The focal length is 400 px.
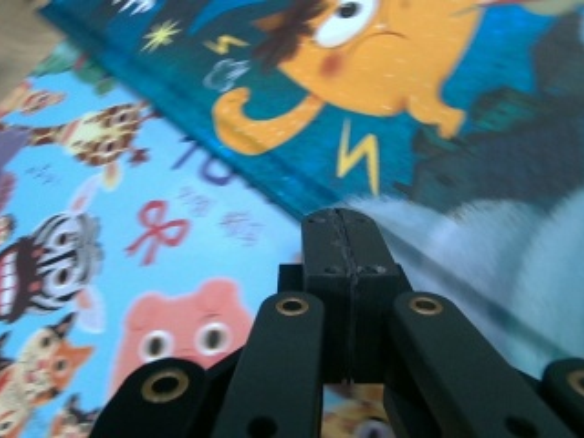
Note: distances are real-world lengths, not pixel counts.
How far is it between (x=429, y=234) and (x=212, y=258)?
0.066 meters

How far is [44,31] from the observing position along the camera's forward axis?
0.266 m

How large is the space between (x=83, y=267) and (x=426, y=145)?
123 mm

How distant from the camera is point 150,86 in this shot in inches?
6.73

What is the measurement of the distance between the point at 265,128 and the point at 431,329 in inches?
4.01

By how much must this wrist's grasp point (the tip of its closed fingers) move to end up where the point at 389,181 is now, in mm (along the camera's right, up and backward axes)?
(19, 18, -11)

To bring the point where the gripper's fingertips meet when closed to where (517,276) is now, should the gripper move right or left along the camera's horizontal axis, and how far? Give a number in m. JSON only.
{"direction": "right", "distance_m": 0.047}

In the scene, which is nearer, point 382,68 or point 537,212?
point 537,212

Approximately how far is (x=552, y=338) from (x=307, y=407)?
75mm

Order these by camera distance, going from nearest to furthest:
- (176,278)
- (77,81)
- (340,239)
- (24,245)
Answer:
(340,239)
(176,278)
(24,245)
(77,81)

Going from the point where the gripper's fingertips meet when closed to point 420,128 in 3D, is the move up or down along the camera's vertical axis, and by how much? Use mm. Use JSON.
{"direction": "up", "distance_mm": 36}

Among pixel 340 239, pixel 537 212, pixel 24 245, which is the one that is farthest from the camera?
pixel 24 245

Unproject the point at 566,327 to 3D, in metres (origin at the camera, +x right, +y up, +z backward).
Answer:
(0.067, -0.027, -0.094)

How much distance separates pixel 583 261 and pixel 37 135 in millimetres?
213

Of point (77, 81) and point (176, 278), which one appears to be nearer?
point (176, 278)

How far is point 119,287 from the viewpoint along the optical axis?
131mm

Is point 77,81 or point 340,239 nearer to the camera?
point 340,239

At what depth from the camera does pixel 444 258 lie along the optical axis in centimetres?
10.8

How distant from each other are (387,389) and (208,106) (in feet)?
0.399

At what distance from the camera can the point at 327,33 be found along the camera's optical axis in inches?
6.04

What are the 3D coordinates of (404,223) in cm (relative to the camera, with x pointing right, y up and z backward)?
(3.3, -0.1, -11.6)

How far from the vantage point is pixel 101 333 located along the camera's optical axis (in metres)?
0.126

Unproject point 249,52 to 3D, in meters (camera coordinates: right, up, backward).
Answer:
(-0.017, 0.068, -0.161)

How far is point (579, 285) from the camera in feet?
0.320

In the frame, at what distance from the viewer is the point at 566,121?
0.114 meters

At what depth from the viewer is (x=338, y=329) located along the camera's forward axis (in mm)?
74

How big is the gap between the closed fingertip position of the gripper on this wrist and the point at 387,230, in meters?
0.018
